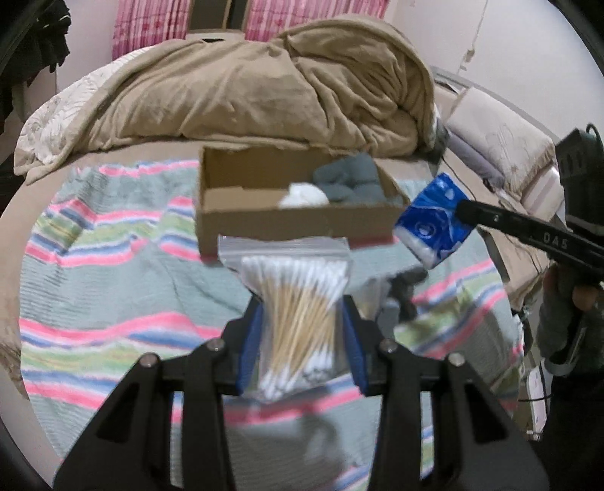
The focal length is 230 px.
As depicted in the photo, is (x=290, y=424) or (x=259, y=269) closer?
(x=259, y=269)

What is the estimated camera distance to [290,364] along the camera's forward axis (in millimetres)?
96

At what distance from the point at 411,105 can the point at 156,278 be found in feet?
2.432

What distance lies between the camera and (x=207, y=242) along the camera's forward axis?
21.3 centimetres

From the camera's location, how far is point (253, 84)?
404mm

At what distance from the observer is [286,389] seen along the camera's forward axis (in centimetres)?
9.7

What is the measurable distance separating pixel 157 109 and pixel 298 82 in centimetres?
31.7

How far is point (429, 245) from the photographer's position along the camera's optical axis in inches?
6.73

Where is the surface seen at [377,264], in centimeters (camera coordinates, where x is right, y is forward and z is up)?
(9.7, 28.1, -2.5)

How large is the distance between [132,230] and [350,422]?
309mm

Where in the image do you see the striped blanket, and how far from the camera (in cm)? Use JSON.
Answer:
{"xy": [113, 286], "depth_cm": 18.5}

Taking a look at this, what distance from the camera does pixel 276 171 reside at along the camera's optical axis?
308 millimetres

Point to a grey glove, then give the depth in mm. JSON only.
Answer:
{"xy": [350, 179], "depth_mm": 318}

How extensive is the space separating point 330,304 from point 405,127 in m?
0.677

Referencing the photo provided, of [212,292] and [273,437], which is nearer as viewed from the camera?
[273,437]

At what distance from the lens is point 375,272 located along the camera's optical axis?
27.2 centimetres

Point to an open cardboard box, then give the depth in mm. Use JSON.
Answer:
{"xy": [298, 223], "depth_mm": 229}

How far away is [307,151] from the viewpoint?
0.994ft

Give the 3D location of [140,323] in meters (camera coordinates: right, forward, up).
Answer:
(-0.129, 0.148, -0.064)

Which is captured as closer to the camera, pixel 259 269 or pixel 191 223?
pixel 259 269
